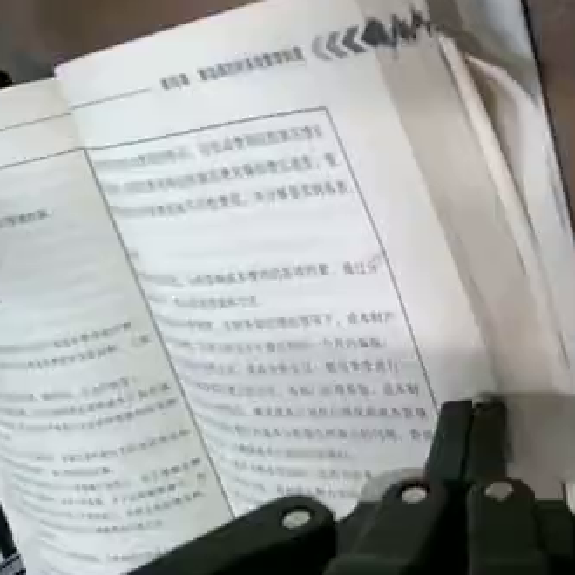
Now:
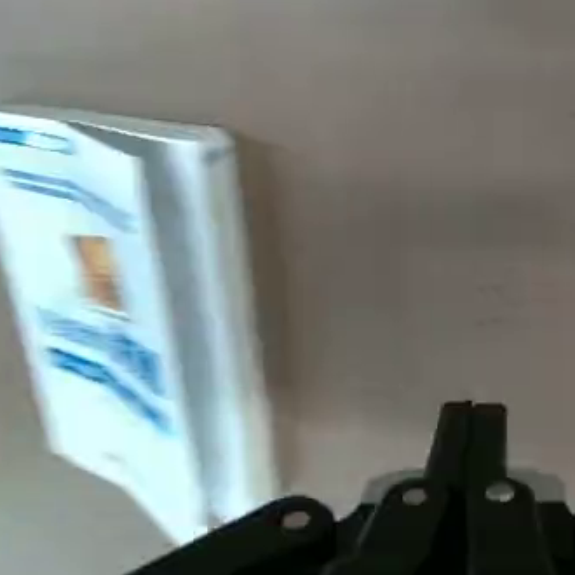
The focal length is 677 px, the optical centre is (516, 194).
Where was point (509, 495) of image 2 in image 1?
on the gripper
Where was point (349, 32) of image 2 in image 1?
out of view
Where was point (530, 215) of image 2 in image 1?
out of view
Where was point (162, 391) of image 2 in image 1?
out of view
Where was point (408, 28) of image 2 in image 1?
out of view
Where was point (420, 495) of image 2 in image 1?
on the gripper
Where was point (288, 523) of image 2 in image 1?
on the gripper
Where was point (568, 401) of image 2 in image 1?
out of view
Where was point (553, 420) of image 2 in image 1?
out of view
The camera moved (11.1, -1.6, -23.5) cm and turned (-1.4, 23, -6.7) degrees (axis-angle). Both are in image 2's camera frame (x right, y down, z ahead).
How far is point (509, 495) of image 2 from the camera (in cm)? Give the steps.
In image 1: it moves with the camera, so can't triangulate
Depth by eye ≈ 10.6 cm
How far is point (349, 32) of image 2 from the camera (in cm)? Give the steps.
In image 1: out of view, so can't triangulate
Depth by eye ≈ 30.0 cm
